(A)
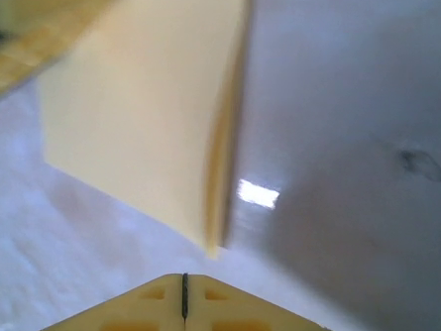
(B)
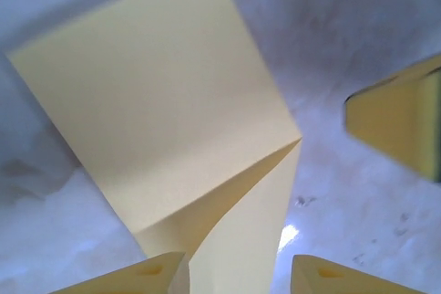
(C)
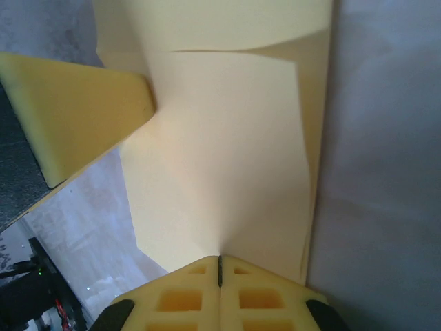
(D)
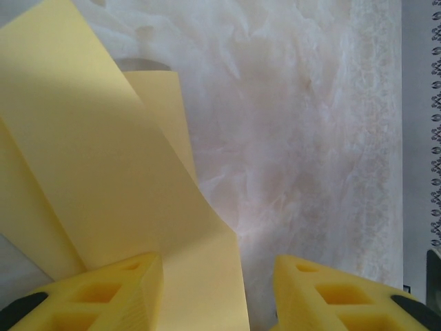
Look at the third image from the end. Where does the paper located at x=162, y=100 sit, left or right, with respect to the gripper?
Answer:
left
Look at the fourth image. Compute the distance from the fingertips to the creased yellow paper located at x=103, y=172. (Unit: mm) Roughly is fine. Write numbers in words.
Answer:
forty-nine millimetres
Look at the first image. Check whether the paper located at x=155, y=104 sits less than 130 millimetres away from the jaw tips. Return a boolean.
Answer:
true
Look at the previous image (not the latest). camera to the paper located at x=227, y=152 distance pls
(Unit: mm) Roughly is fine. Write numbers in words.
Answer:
seventy-seven millimetres
